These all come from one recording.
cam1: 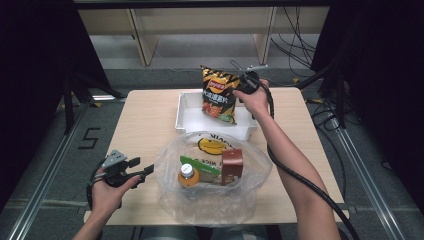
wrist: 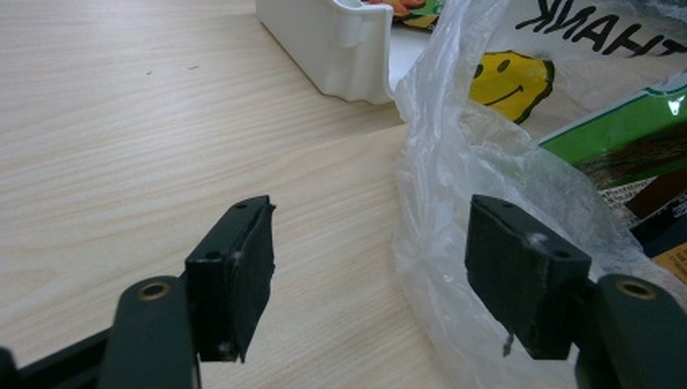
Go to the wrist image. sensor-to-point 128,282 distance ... 16.5cm
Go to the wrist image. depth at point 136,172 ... 20.8cm
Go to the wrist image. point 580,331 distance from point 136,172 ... 22.3cm
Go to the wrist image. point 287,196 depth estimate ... 21.4cm
